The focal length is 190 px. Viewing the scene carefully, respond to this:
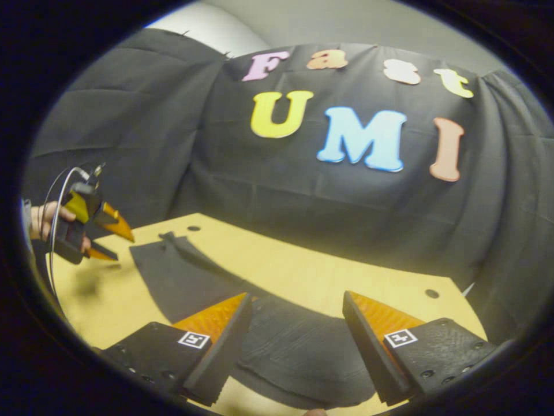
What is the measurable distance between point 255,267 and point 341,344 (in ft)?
1.023

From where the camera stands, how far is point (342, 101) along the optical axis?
66.5cm

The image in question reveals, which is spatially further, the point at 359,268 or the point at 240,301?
the point at 359,268

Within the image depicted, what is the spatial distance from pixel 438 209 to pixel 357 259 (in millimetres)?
426

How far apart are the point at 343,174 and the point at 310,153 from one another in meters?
0.180

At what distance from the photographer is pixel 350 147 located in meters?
0.669

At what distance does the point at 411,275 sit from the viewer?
18.43 inches

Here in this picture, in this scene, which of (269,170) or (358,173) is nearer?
(358,173)

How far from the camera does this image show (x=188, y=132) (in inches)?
43.36

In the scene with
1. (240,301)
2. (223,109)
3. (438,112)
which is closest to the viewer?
(240,301)

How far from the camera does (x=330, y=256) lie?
59.9 centimetres

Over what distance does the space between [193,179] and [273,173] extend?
61.7 centimetres

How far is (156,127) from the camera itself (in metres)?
0.933

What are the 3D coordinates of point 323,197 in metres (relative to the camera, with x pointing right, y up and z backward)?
(0.191, 0.051, -0.739)

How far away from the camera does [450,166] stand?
1.551 feet

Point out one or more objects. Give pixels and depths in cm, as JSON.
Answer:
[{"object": "wooden table", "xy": [298, 272], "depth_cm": 47.1}, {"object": "dark jeans", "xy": [285, 341], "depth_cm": 22.1}]

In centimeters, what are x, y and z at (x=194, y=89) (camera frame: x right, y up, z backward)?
(-66.7, 101.9, -103.5)

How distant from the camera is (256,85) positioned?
0.881 meters
